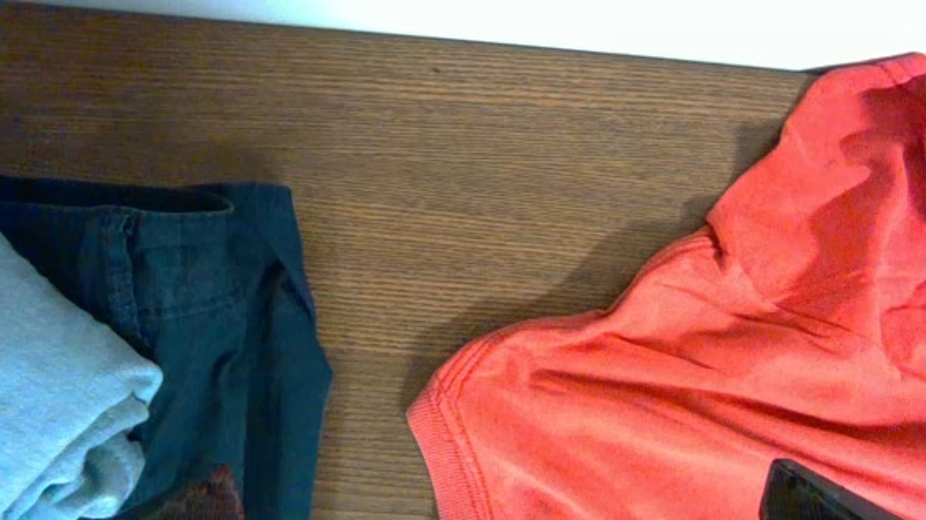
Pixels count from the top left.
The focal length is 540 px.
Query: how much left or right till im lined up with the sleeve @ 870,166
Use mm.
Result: right 173 mm
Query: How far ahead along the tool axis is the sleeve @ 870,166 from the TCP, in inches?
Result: ~7.3 in
